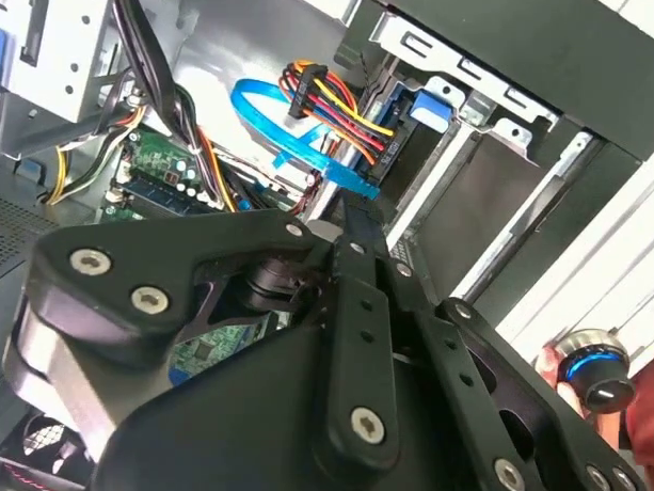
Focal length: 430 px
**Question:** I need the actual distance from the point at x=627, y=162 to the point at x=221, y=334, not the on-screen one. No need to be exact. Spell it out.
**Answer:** Three hundred fifty-nine millimetres

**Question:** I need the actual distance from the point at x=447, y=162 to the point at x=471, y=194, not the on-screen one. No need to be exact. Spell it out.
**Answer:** One hundred eleven millimetres

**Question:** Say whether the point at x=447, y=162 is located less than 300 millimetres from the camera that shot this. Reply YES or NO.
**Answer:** YES

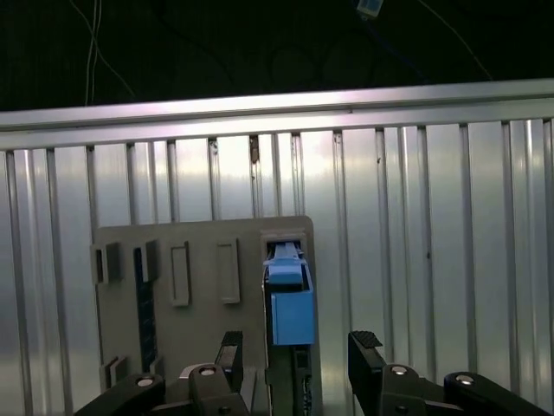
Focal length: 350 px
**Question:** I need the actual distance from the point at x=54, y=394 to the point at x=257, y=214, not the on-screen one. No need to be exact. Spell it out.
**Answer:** Two hundred seventy-one millimetres

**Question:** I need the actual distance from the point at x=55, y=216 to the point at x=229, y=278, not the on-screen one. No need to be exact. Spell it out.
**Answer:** One hundred eighty-four millimetres

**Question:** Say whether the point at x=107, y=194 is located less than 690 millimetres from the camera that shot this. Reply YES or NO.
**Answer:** YES

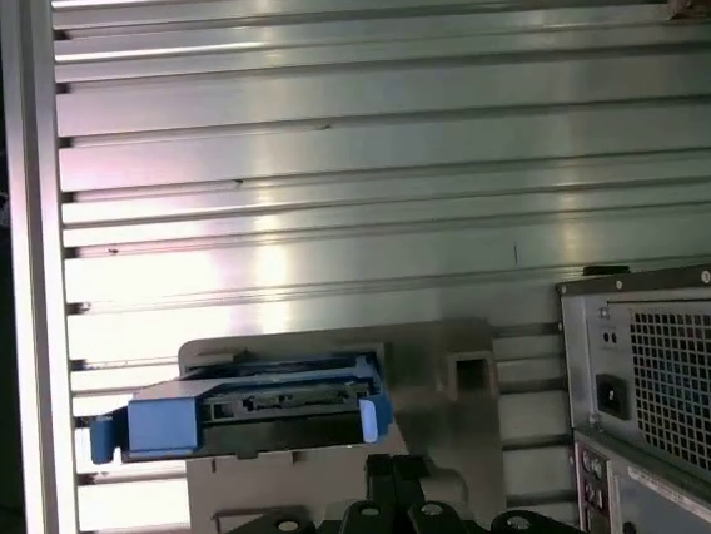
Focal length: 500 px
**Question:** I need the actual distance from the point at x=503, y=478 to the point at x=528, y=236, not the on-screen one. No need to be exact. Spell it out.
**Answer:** One hundred seventy-two millimetres

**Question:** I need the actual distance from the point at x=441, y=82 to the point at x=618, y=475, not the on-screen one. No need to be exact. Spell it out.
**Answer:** Two hundred eighty-four millimetres

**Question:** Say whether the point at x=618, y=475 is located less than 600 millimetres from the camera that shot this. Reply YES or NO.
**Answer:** YES

